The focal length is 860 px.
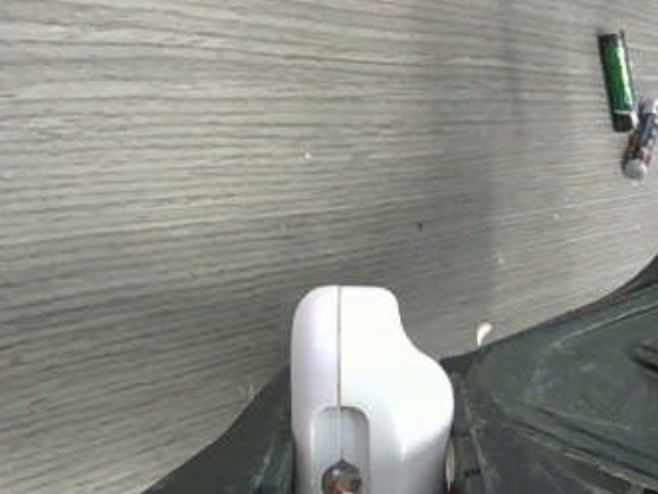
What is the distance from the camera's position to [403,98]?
259mm

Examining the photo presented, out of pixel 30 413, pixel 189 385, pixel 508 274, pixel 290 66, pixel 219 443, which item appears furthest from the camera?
pixel 508 274

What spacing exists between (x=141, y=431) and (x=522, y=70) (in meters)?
0.197

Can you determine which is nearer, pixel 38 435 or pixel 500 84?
pixel 38 435

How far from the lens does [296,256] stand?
8.74 inches

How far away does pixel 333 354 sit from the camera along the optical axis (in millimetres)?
106

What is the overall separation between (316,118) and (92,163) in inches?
2.73

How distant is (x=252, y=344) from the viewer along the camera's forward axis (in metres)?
0.210

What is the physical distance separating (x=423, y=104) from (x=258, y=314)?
93 mm

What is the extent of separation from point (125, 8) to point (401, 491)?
0.420 feet

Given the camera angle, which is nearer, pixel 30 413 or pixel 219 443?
pixel 219 443

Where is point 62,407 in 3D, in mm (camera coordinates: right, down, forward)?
(-53, 32, 173)

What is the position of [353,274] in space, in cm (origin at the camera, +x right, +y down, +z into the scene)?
(0.7, 0.8, 23.8)

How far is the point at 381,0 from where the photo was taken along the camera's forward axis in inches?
9.97

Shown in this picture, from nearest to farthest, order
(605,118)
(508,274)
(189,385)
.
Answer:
(189,385) < (508,274) < (605,118)

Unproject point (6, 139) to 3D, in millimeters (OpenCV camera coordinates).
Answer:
(-60, -20, 167)

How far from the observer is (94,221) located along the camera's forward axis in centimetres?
18.0

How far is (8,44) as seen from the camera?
0.169 m

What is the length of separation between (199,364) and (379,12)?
0.118 metres

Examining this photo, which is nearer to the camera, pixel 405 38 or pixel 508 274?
pixel 405 38

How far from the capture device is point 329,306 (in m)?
0.110

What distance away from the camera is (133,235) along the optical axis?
0.614 feet
